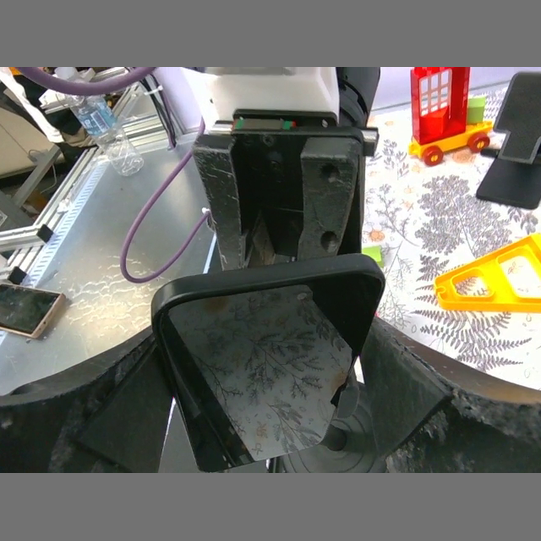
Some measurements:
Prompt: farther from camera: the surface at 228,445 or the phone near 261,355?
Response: the surface at 228,445

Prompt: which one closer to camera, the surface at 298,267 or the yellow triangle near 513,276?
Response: the surface at 298,267

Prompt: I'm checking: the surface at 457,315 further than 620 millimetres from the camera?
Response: no

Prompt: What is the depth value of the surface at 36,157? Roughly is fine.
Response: approximately 2779 millimetres

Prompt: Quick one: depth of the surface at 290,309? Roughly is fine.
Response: approximately 111 millimetres

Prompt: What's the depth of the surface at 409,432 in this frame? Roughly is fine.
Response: approximately 92 millimetres

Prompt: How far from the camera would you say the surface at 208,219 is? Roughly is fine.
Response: approximately 601 millimetres

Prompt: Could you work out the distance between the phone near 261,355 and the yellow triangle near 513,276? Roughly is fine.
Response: approximately 381 millimetres

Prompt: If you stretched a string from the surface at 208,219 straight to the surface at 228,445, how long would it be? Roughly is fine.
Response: approximately 492 millimetres

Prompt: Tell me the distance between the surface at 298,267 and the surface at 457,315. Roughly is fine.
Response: approximately 339 millimetres

